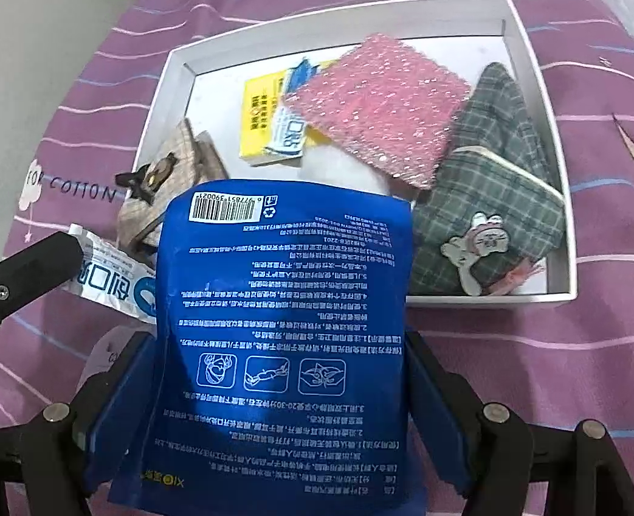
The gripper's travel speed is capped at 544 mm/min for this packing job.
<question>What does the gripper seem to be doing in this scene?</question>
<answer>It seems to be moving a printed packet to or from an open box of small items.</answer>
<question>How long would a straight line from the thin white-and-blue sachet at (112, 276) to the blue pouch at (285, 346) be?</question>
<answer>Approx. 8.5 cm.</answer>
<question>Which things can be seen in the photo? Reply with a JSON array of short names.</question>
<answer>["blue packet", "white box", "pink glittery square", "green plaid pouch", "beige plaid pouch", "yellow box", "adhesive bandage sachets", "purple striped cloth", "black gripper"]</answer>
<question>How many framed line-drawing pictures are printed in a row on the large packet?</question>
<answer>Three pictures</answer>
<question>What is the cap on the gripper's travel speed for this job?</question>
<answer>The gripper's travel speed is capped at 544 mm/min.</answer>
